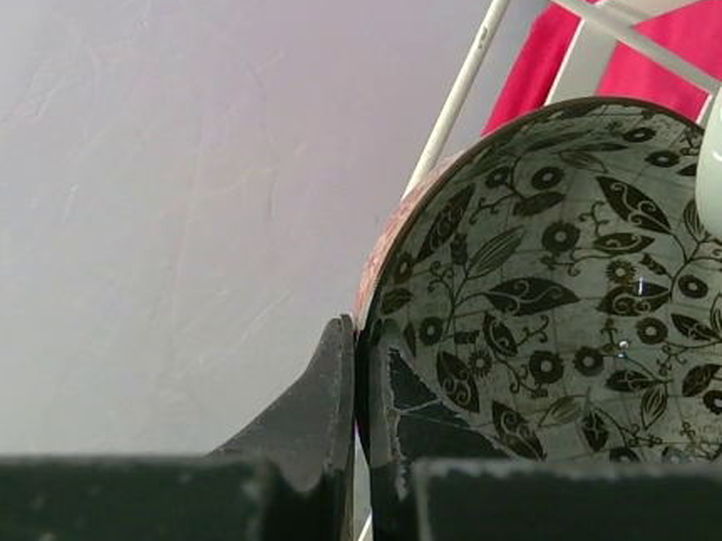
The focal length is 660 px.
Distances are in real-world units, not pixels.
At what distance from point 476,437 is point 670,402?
122mm

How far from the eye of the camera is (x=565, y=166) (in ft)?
0.542

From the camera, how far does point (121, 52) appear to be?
1.826ft

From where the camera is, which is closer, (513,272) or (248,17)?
(513,272)

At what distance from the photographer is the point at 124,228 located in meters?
0.581

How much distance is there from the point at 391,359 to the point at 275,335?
1.697ft

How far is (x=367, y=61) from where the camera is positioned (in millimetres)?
598

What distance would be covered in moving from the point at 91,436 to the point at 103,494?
2.076ft

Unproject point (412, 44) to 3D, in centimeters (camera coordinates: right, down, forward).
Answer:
(4.8, -21.0, 60.3)

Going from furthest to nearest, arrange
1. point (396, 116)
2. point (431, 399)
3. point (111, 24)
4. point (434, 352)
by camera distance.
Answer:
point (396, 116)
point (111, 24)
point (434, 352)
point (431, 399)

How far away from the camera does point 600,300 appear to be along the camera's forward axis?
0.597ft

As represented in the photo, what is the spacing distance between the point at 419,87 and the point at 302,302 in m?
0.230

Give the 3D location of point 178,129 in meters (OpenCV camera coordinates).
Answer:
(-0.161, -0.124, 0.577)

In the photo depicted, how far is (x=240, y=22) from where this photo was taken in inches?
22.54

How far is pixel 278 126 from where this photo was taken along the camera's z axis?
1.948ft

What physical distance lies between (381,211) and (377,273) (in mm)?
494

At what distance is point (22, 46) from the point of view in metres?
0.539

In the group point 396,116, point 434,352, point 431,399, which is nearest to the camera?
point 431,399

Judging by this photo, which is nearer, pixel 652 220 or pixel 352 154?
pixel 652 220

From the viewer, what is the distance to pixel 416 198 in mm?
138

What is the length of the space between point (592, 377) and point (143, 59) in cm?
50.1

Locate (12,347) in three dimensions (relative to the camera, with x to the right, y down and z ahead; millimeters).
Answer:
(-305, 67, 576)
